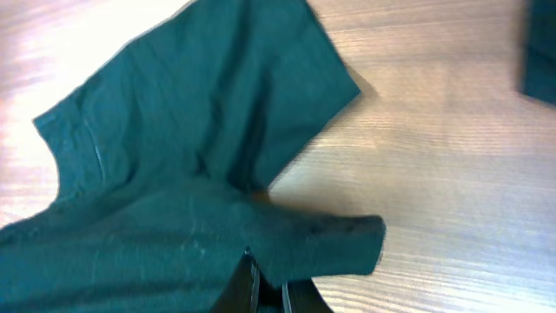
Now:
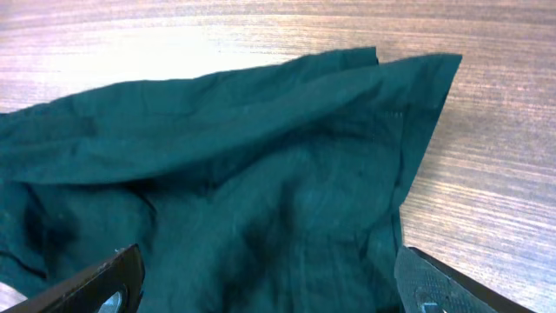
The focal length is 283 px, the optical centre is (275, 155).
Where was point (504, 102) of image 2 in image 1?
out of view
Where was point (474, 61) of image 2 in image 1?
out of view
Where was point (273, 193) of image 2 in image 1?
[231, 64]
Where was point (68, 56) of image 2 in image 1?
[81, 28]
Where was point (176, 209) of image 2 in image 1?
[178, 96]
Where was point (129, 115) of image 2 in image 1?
[136, 50]
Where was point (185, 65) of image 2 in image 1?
[166, 12]
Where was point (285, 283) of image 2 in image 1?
[247, 112]
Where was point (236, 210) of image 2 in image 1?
[213, 80]
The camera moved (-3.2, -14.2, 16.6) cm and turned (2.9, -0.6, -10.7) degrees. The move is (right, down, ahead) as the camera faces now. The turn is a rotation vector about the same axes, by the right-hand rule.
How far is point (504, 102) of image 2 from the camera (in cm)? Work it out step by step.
Same point in image 1: out of view, so can't triangulate
Estimated depth ≈ 20.4 cm
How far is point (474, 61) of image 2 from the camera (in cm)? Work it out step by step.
Same point in image 1: out of view, so can't triangulate
Estimated depth ≈ 21.6 cm
